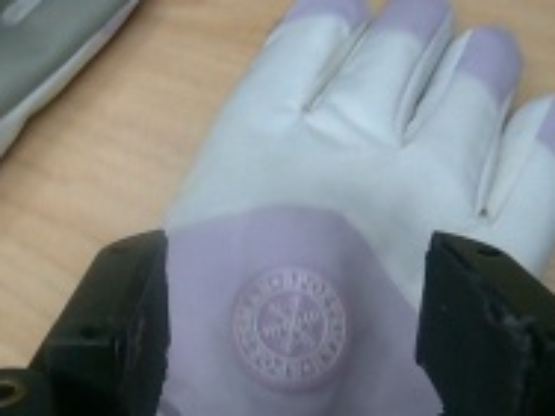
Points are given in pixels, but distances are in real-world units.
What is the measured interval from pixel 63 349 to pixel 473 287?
0.177 feet

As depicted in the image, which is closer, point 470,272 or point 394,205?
point 470,272

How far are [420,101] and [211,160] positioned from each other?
0.07 metres

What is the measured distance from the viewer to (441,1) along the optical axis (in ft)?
0.74

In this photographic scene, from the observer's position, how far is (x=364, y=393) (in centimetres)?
15.9

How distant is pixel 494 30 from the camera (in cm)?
21.9

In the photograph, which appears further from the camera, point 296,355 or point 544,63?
point 544,63

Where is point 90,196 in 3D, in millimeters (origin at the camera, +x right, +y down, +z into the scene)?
(-65, -4, 219)

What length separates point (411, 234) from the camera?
0.18 meters

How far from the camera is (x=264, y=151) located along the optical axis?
0.19 m

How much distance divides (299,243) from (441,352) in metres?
0.08

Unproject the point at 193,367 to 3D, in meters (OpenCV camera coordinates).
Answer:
(-0.022, 0.041, 0.162)

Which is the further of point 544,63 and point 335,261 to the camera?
point 544,63

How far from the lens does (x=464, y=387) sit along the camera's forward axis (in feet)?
0.29

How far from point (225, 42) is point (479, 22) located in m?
0.10

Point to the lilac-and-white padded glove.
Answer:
[346,269]

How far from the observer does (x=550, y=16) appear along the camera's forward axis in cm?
25.8

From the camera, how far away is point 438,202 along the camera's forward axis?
18.2cm
